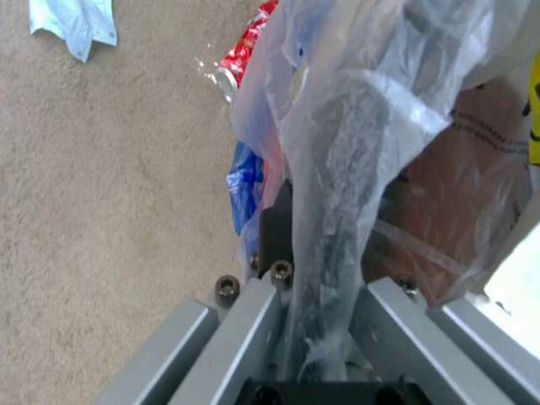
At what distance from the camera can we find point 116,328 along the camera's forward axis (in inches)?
16.18

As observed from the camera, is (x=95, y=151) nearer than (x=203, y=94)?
Yes

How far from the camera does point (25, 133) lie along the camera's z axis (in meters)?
0.385

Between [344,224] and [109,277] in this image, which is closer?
[344,224]

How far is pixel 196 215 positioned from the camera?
0.451 meters

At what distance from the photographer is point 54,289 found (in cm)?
39.2

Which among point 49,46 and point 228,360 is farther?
point 49,46

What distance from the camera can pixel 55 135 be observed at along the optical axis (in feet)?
1.288

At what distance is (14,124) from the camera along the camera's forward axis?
383 mm

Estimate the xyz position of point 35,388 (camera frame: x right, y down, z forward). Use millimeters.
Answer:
(-330, 197, 387)

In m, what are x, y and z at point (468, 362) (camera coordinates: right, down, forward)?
(0.047, 0.028, 0.064)

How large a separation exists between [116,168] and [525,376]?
456 millimetres

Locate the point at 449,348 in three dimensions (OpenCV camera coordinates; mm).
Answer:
(45, 27, 68)

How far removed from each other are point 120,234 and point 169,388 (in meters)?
0.399

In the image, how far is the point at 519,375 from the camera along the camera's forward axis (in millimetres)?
64

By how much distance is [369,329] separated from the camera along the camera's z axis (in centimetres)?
8.8

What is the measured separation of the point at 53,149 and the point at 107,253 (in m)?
0.135

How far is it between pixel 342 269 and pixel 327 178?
21 millimetres

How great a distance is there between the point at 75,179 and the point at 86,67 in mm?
124

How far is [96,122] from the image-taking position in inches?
15.91

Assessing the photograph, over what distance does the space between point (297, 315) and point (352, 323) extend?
22 mm
